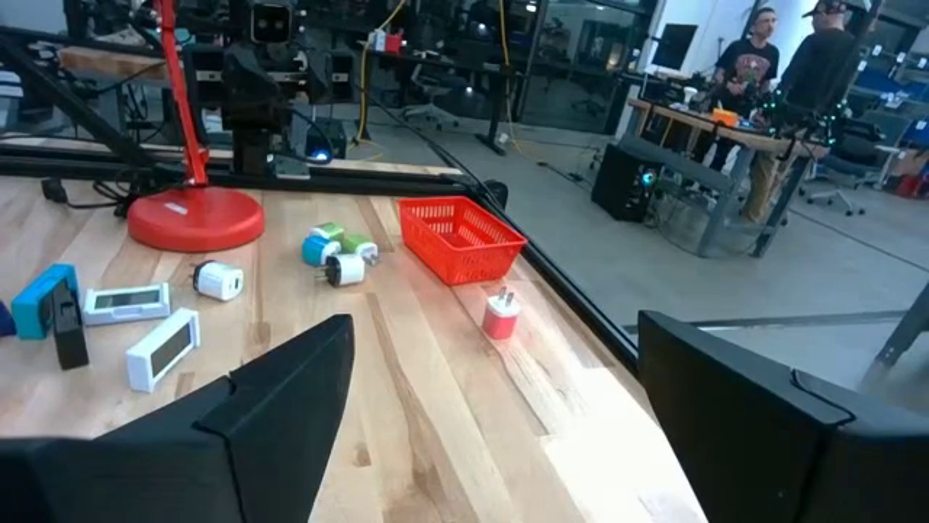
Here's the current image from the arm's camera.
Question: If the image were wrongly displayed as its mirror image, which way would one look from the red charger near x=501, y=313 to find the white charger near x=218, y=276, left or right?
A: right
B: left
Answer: A: right

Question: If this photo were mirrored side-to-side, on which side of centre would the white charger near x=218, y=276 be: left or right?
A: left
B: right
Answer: B: right

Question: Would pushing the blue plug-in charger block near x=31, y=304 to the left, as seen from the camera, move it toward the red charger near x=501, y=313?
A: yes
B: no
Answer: B: no

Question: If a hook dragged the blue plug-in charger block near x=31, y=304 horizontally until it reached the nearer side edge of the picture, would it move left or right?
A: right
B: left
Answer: B: left

